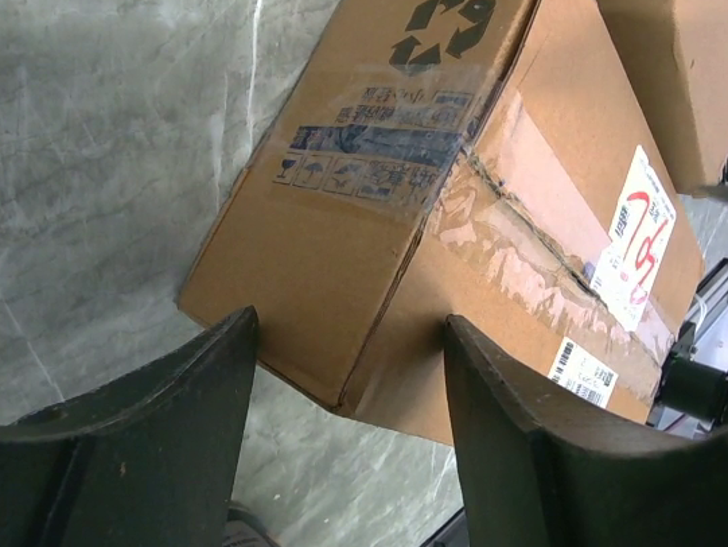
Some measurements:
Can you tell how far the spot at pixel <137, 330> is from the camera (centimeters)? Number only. 18.6
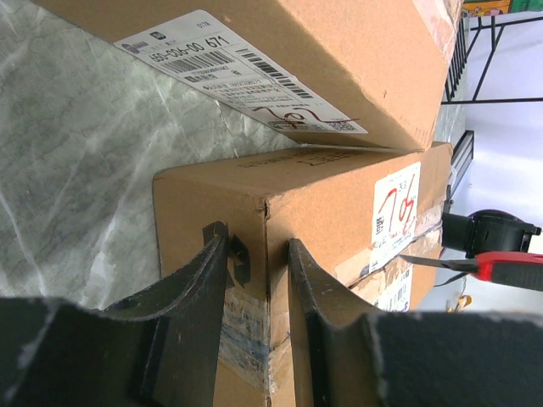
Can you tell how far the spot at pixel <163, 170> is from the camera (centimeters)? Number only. 19.4
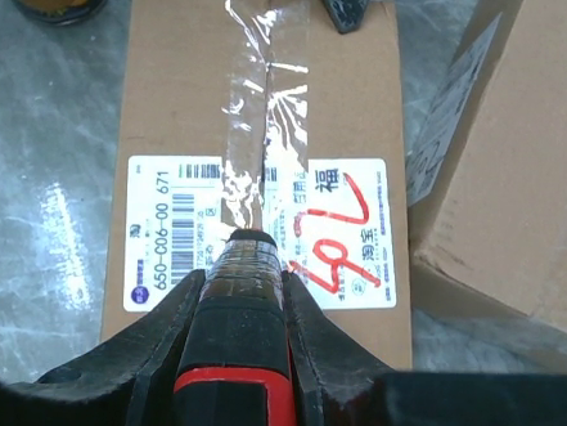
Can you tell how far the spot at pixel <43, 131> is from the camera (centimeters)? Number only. 33.9
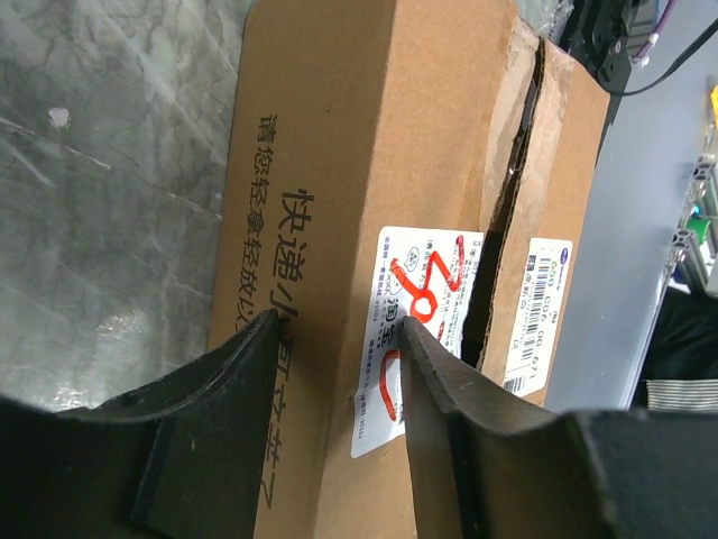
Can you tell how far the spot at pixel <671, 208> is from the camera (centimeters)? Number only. 67.3
